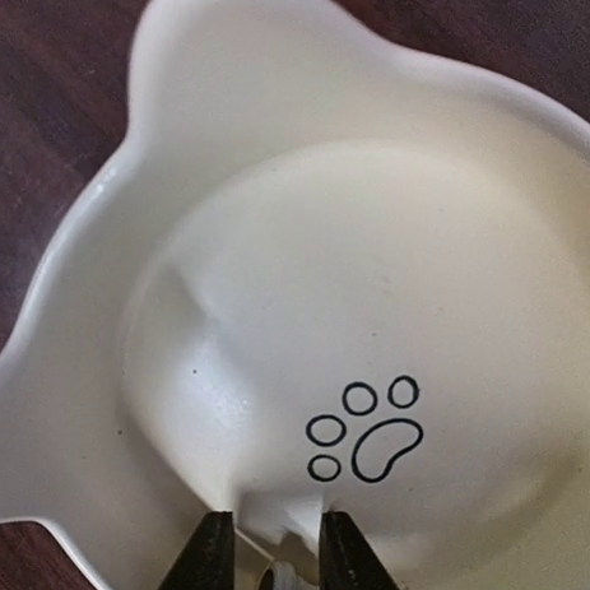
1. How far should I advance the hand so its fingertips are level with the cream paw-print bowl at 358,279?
0.018 meters
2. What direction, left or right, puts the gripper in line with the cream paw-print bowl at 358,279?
right
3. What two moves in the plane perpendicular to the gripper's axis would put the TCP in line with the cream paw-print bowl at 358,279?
right: 0.016 meters; up: 0.057 meters
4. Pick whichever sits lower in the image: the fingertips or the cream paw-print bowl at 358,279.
the fingertips
